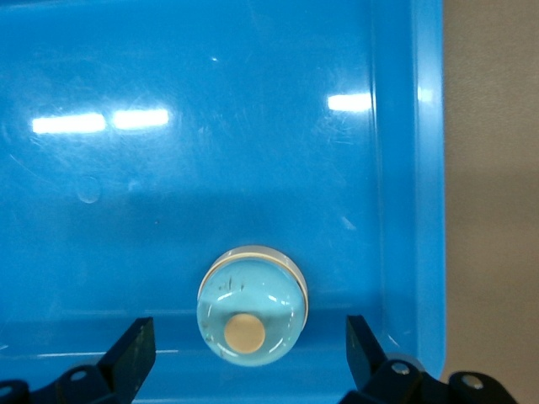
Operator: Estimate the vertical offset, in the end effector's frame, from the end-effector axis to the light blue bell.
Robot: 0.005 meters up
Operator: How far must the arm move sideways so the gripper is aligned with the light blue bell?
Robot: 0.002 meters to the right
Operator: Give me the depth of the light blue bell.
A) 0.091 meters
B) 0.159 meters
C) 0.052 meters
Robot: B)
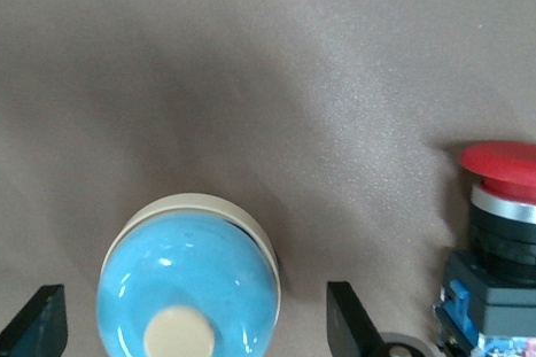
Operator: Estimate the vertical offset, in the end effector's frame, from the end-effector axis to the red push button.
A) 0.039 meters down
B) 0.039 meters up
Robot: B)
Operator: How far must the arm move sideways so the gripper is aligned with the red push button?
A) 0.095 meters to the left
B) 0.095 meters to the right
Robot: B)
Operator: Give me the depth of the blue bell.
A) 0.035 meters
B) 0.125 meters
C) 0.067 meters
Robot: B)
